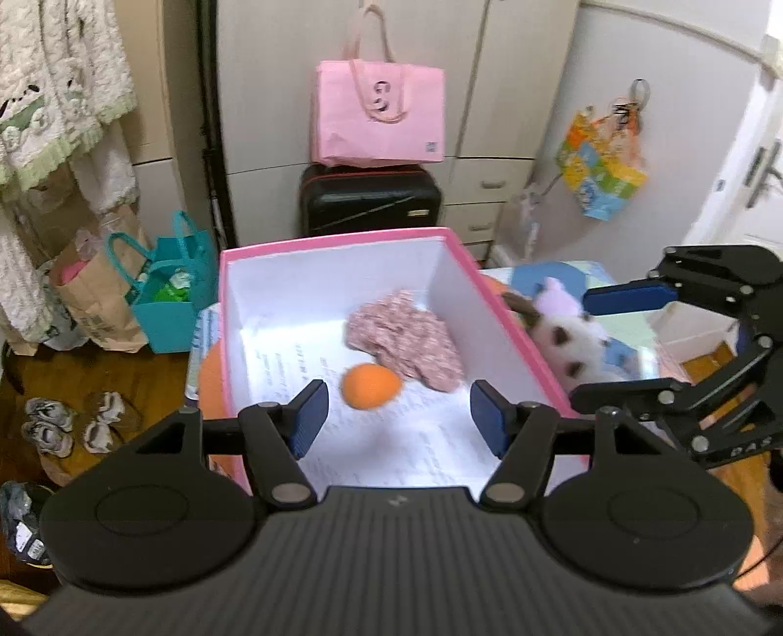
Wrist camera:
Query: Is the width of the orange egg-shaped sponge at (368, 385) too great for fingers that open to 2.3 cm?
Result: yes
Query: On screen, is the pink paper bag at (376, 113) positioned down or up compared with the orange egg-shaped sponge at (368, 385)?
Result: up
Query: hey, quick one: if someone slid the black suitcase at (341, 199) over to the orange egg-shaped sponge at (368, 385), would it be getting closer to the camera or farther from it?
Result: closer
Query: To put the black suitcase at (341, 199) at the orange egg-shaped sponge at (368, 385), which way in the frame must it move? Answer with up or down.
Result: down
